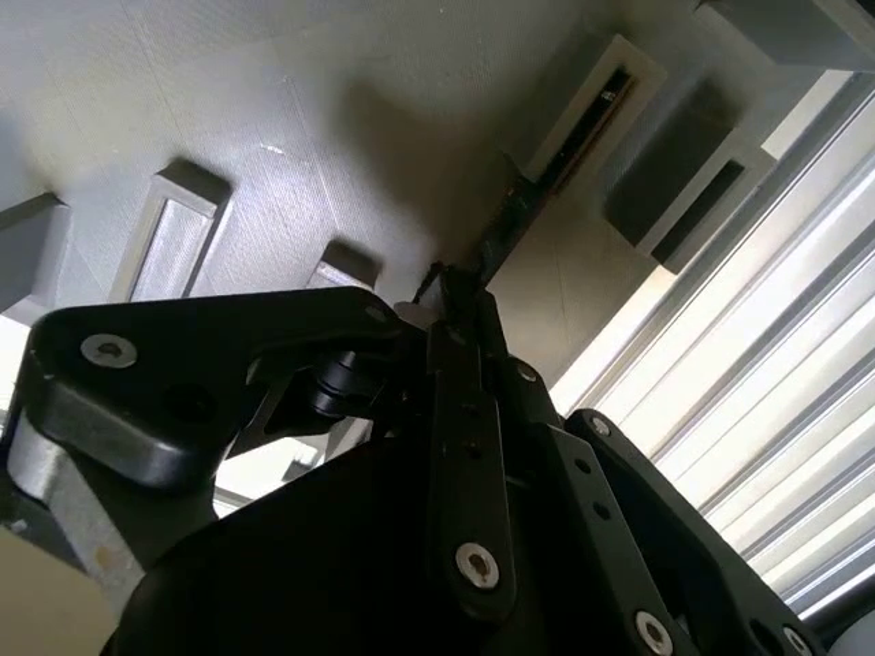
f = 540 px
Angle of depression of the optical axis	61 deg
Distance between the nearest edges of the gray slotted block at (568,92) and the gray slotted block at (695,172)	0.7 inches
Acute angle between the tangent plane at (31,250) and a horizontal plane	86 deg
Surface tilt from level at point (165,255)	10 deg
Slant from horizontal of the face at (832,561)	1 deg
